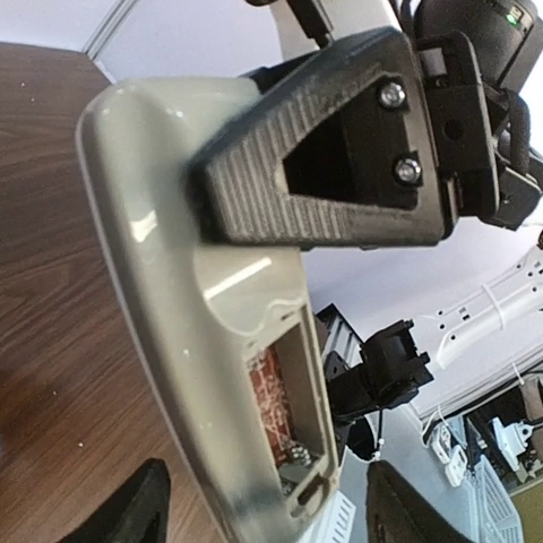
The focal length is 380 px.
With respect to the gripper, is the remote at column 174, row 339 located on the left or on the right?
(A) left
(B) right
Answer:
(A) left
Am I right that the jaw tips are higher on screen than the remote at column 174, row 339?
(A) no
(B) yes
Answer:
(A) no
